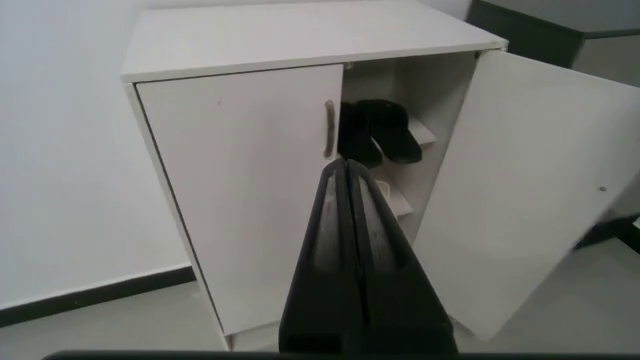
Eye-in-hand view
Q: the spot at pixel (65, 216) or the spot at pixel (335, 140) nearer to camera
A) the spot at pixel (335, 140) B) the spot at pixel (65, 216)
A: A)
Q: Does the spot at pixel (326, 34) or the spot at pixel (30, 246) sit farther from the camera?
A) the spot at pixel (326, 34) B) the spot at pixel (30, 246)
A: B)
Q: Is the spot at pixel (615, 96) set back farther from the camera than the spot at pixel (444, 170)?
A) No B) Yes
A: A)
